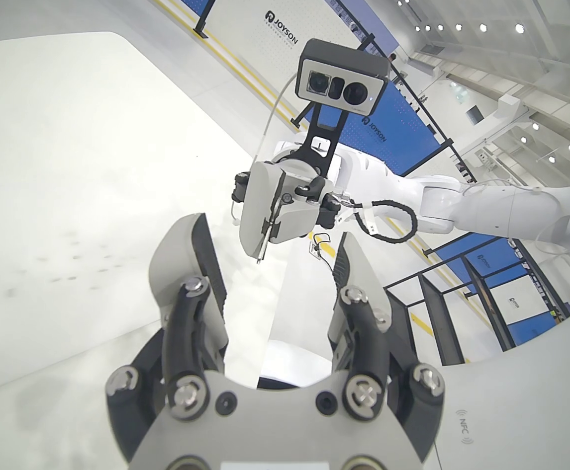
Distance, the point at 95,89 to the point at 94,457, in meters? Leave out the unit. 0.50
From the camera, how far is the point at 95,89, in meters? Leave out the unit. 0.37
does the point at 483,390 sit further than 0.1 meters away from the lens
Reply YES or NO. YES
The point at 446,63 or the point at 324,317: which one is farther away from the camera? point at 446,63
Give the depth of the point at 512,47 relative to the camera. (Unit: meters) Leave out the unit. 4.11
Please report the distance between the lens and the point at 425,87. (Unit: meters) Leave out the unit. 5.47
